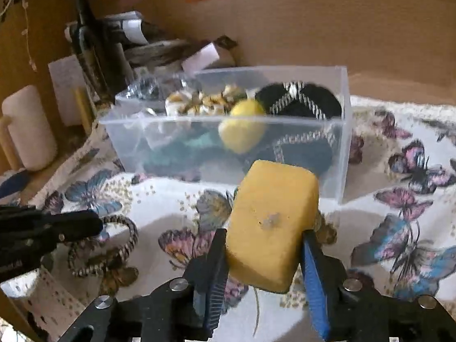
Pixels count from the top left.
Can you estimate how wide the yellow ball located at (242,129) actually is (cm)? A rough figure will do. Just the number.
3

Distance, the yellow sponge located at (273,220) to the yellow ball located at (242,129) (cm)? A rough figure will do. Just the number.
10

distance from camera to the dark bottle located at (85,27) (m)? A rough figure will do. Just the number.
0.28

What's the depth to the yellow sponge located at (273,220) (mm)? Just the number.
116

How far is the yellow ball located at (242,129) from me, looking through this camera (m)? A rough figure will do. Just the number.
0.19

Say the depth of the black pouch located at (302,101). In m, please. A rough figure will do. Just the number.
0.22

